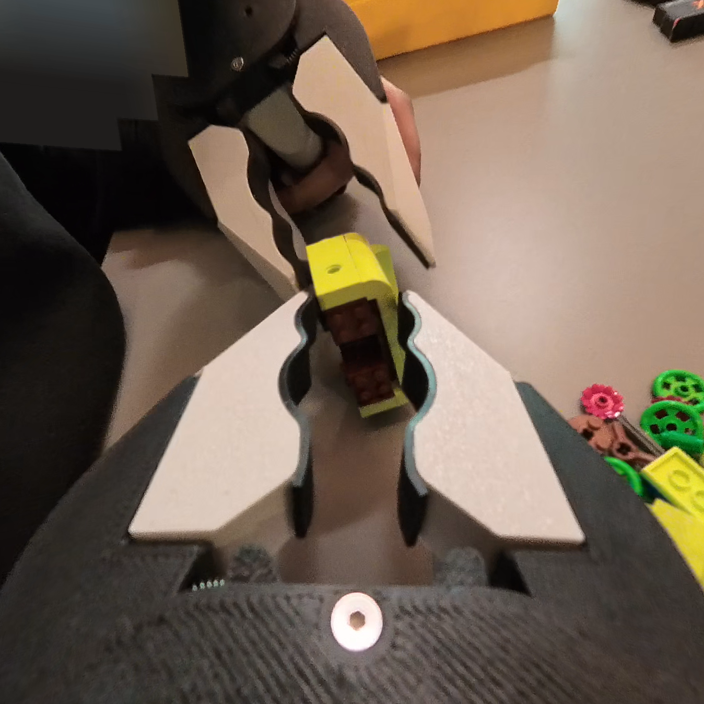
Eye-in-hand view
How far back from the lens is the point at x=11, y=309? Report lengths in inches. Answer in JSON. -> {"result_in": 8.2}
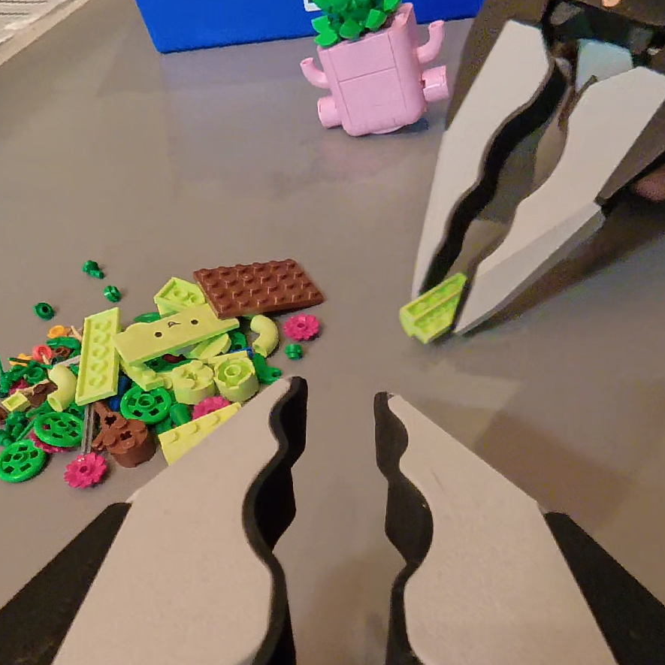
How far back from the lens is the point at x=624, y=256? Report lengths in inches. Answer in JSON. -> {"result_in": 10.7}
